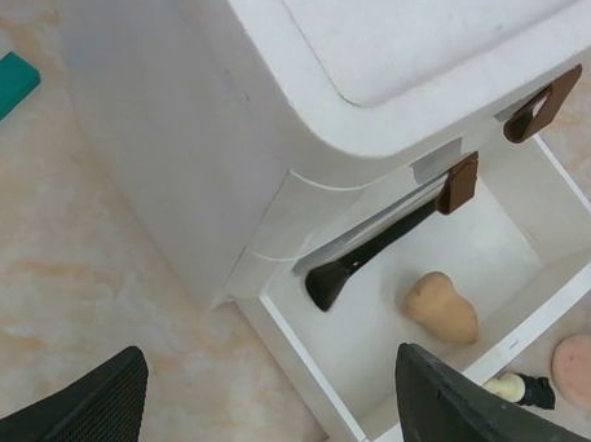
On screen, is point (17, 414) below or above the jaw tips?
below
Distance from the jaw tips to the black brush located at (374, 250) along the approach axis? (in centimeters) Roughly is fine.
20
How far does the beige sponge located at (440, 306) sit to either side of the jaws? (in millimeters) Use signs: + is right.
115
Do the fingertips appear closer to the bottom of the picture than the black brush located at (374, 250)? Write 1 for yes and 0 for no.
1
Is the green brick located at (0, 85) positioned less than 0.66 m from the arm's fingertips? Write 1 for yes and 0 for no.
1
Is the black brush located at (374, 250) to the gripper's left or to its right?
right
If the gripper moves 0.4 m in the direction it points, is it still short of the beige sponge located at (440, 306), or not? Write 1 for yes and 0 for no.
0
